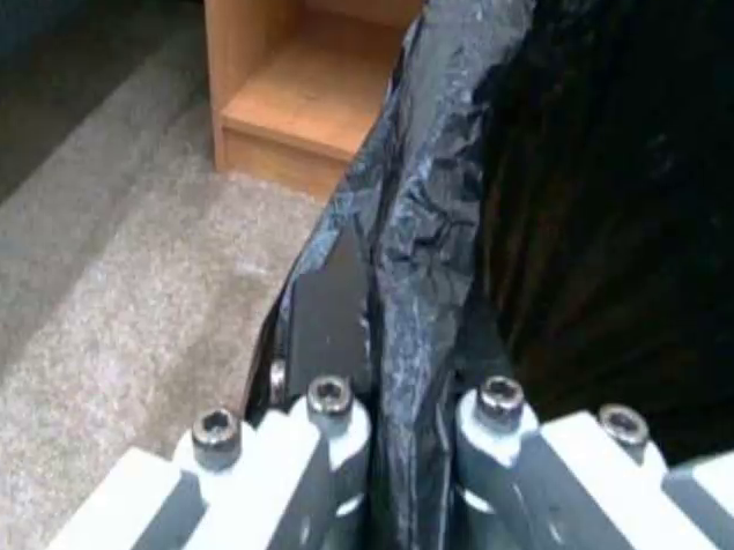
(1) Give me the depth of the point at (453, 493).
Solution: 9 centimetres
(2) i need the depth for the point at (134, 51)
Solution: 93 centimetres
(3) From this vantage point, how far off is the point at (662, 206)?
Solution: 19 centimetres
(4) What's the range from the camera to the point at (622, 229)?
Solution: 20 centimetres
